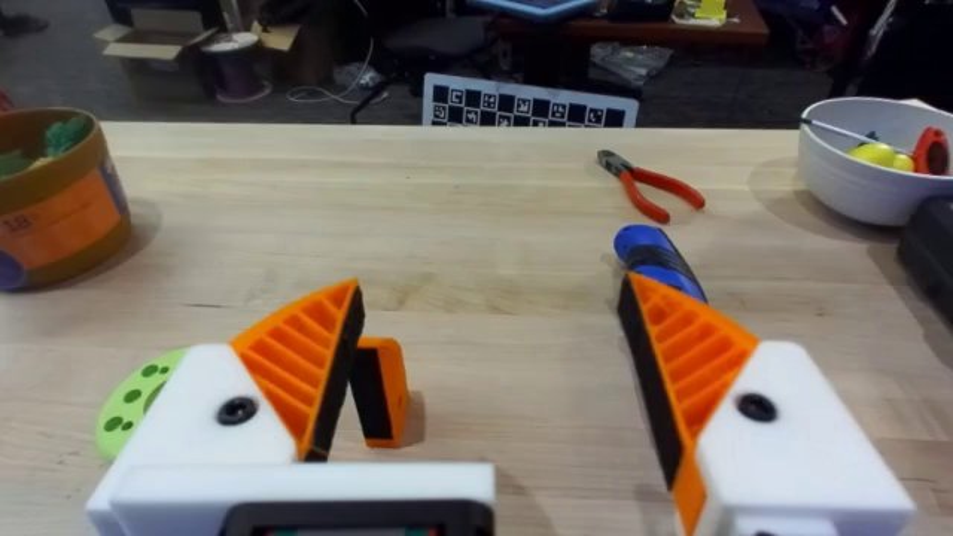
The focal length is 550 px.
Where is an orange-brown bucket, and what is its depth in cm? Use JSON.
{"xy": [64, 207], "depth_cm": 40.9}
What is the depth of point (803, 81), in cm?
303.5
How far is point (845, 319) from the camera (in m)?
0.40
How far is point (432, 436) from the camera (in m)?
0.33
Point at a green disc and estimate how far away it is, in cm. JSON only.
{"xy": [134, 395], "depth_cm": 33.1}
